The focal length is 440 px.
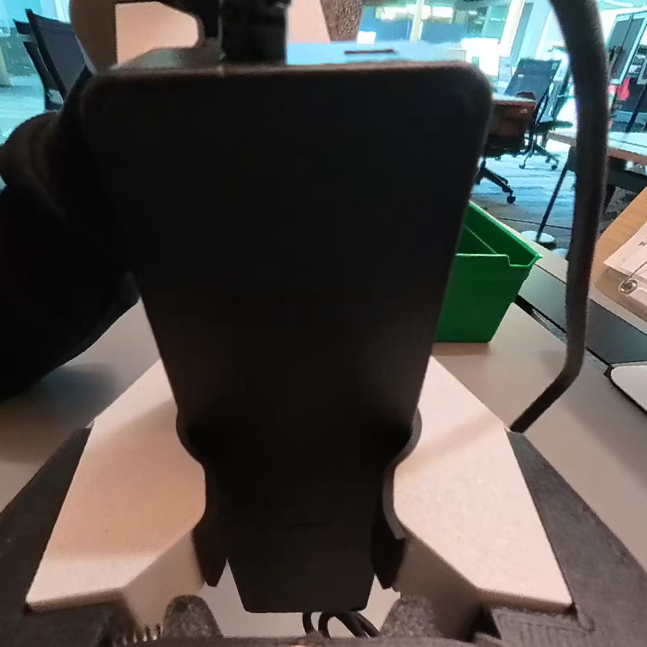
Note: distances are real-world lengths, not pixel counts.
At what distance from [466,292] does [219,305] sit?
0.398 meters

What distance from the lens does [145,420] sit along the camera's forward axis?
89 millimetres

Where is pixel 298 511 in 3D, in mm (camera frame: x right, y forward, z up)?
(-6, 97, -45)

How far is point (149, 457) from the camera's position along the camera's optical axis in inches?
3.12

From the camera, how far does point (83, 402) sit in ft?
1.106

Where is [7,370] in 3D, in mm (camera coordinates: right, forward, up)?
(-227, 298, -35)

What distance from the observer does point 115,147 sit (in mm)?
52

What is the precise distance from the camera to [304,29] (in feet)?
0.485

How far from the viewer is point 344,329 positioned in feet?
0.230

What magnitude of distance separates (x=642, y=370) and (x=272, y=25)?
52.5 centimetres

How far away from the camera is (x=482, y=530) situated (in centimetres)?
6.8

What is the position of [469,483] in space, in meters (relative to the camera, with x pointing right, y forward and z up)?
(0.026, 0.077, -0.029)

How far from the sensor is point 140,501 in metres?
0.070

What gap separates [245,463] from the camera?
0.290ft

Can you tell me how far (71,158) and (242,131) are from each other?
22.6 cm
